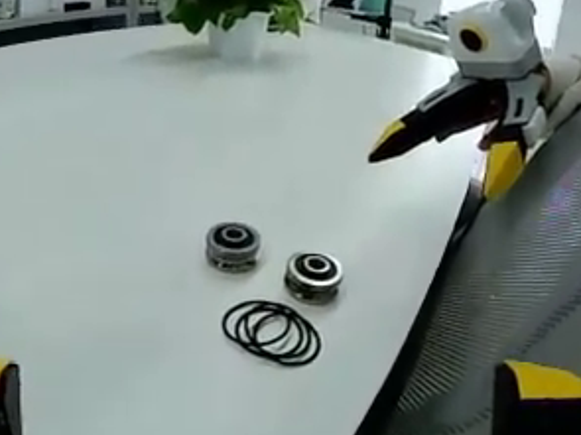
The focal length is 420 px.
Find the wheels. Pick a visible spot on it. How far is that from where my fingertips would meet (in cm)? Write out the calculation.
Where the fingertips would meet: at (283, 375), depth: about 11.6 cm
Wheels: at (233, 247), depth: about 30.8 cm
Ahead = object depth - fingertip depth = 30.8 - 11.6 = 19.2 cm
Right of the fingertips: about -3.2 cm
Down from the fingertips: about -0.9 cm
Total distance = sqrt(ahead^2 + right^2 + down^2) = sqrt(19.2^2 + (-3.2)^2 + (-0.9)^2) = 19.5 cm
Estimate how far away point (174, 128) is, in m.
0.546
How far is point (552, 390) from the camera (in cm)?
7.7
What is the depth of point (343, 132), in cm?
61.9
